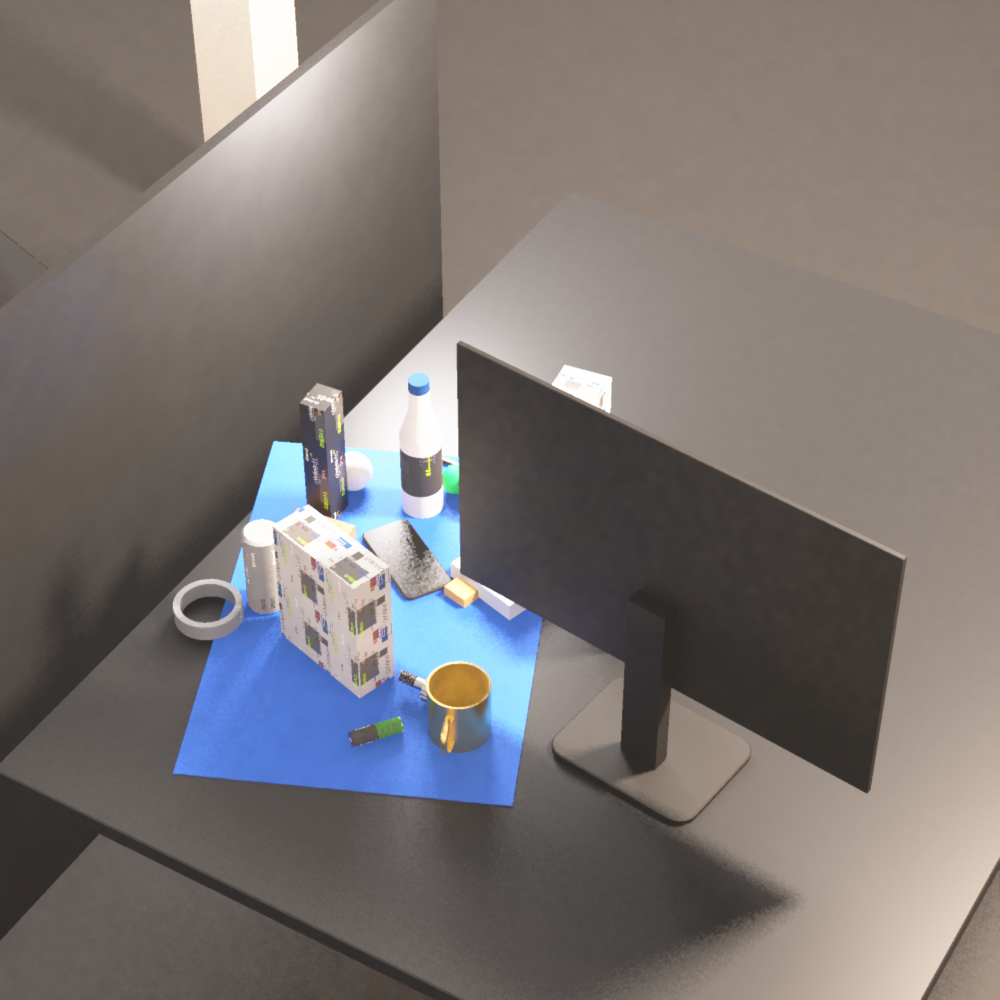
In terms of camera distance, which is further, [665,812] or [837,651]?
[665,812]

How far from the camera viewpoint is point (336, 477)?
3.33 meters

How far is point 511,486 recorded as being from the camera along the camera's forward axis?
291.9 centimetres

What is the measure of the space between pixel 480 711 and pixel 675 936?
0.39m

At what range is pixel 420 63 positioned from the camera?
3936 millimetres

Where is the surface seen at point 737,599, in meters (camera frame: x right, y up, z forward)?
(0.278, -0.117, 2.763)

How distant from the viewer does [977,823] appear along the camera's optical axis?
9.690 ft

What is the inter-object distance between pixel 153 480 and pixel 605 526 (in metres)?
1.04

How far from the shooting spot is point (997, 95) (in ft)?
18.22

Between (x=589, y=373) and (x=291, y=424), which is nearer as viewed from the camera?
(x=589, y=373)

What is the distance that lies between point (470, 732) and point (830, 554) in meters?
0.62

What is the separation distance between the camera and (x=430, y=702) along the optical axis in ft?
9.87

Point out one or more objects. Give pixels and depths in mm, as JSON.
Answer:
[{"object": "monitor", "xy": [673, 592], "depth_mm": 2831}]

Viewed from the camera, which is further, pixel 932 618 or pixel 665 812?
pixel 932 618

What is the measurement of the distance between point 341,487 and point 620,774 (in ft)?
2.08

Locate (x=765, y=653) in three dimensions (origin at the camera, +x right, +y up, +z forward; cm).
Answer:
(31.4, -18.1, 278.5)

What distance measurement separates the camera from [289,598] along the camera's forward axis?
3.13m

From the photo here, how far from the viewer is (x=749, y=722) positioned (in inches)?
113.20
